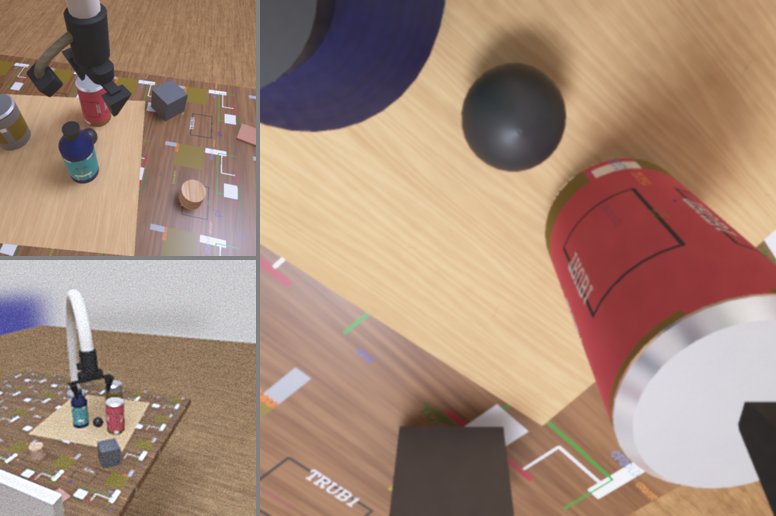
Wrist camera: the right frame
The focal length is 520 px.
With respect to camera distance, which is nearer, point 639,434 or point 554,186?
point 639,434

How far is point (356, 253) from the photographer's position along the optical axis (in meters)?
0.239

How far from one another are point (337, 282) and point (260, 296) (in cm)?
3.7

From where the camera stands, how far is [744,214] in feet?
0.830

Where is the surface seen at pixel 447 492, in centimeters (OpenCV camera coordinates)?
(-3.5, 11.6, 25.6)

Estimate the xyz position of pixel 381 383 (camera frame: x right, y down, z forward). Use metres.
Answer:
(-0.072, 0.067, 0.276)

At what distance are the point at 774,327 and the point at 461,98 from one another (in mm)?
145

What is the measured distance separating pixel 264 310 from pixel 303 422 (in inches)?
2.90

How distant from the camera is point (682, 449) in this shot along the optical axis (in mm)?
144

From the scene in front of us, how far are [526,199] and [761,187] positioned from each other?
0.109 meters

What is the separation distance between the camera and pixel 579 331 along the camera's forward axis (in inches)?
7.00

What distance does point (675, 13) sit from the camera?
208 mm

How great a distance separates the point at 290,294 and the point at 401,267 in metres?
0.055

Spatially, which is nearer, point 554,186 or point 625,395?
point 625,395

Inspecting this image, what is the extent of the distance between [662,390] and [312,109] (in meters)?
0.104

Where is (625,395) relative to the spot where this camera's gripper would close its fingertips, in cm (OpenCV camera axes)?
(3.5, 0.5, 3.5)

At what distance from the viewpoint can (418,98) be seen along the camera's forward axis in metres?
0.211

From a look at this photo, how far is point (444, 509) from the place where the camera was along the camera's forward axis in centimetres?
24.8

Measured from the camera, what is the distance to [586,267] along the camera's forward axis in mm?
178

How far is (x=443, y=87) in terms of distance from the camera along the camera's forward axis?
8.27 inches

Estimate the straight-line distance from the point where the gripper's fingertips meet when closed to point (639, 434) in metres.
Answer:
0.058

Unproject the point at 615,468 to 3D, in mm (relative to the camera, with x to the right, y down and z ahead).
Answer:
(60, 129, 326)
